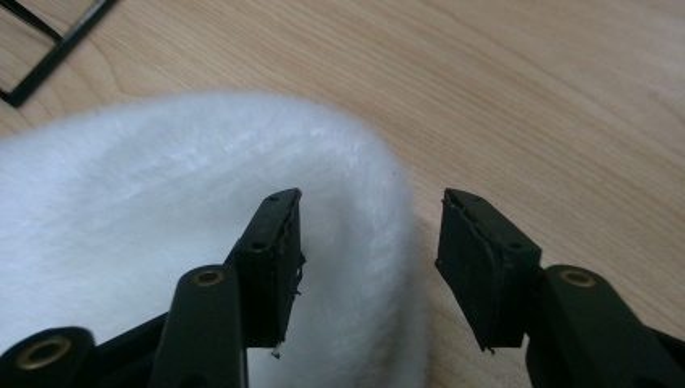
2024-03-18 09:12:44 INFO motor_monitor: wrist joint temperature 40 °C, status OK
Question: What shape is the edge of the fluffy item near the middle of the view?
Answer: Its edge is smoothly curved, like a rounded corner.

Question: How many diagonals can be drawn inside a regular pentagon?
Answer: A regular pentagon has five diagonals.

Question: How far away from the viewer does the spot at pixel (139, 246) sit? I need it in cm.
Answer: About 13.2 cm.

Question: Where along the depth axis is the spot near (202, 194), counting from the camera? I need it in cm.
Answer: About 13.6 cm.

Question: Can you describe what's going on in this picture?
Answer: Two black gripper fingers reach in from the bottom of the view, held open over a pale wood-grain surface. A soft, fluffy white item lies on the left and under the gripper. Part of a thin black frame shows in a top corner.

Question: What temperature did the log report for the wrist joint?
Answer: 40 °C

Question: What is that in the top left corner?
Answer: It is part of a thin, dark frame made of straight bars, though it's unclear what it belongs to.

